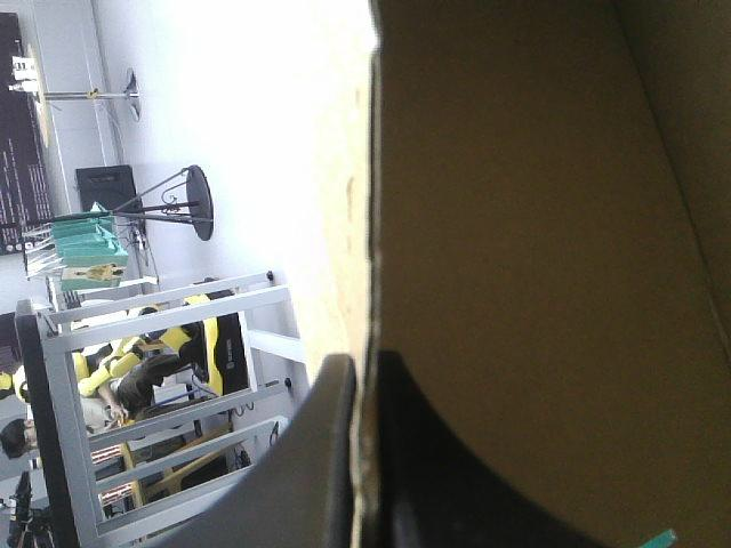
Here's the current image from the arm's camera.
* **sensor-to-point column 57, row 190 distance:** 5.1 m
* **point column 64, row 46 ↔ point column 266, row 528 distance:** 6.2 m
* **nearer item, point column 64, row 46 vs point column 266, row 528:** Point column 266, row 528
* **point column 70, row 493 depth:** 1.6 m
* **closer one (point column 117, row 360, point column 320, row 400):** Point column 320, row 400
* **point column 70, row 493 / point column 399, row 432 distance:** 1.9 m
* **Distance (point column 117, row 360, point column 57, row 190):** 2.3 m
